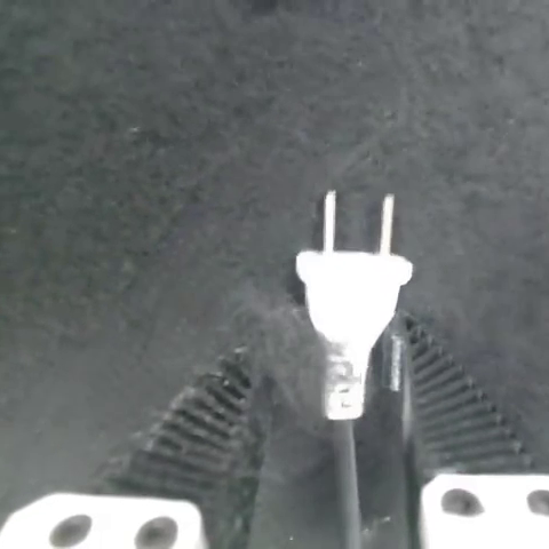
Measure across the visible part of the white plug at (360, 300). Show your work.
True size ~ 2.1 cm
Edges: (309, 311), (398, 293)
Size in the image = sqrt((398 - 309)**2 + (311 - 293)**2) = 91 px
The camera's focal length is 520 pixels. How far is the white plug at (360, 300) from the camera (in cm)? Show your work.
Depth = focal length * true size / size in the image = 520 * 2.1 / 91 = 12.0 cm
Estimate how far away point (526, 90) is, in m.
0.117
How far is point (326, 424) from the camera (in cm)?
13.3
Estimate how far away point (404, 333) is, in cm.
11.9
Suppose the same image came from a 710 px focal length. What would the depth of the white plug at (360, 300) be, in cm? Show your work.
Depth = focal length * true size / size in the image = 710 * 2.1 / 91 = 16.4 cm
